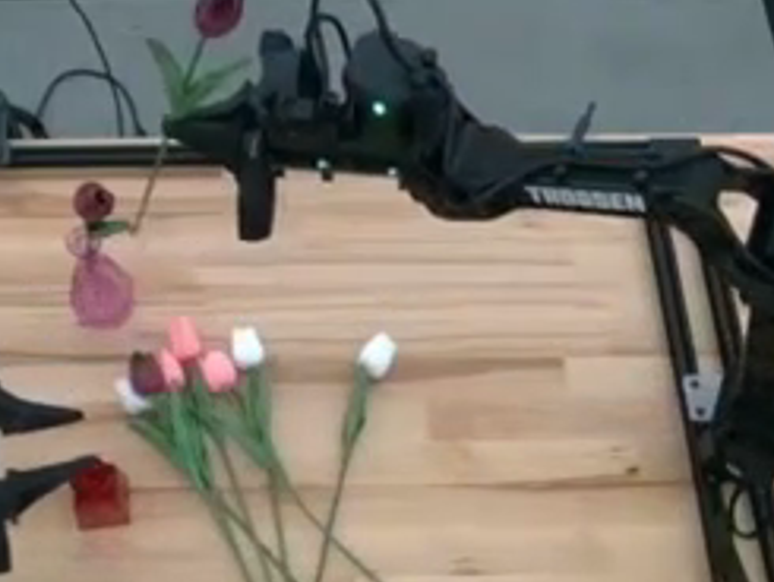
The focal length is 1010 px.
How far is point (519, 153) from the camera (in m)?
0.790
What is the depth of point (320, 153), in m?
0.823
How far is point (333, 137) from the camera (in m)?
0.811
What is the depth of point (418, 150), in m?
0.787
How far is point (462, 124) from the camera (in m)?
0.820
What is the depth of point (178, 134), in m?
0.846
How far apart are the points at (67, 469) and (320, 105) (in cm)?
35.9
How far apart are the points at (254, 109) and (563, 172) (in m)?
0.257
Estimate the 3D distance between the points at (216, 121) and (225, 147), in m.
0.025
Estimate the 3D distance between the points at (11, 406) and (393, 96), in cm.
39.3
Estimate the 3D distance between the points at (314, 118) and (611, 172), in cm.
22.4
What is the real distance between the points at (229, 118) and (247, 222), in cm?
10.4
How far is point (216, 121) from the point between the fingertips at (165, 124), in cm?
4.3
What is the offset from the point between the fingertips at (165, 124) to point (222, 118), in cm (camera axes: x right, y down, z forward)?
4.8, -0.4, -0.5
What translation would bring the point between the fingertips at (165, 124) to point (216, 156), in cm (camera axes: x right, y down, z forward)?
4.3, 2.7, -0.1
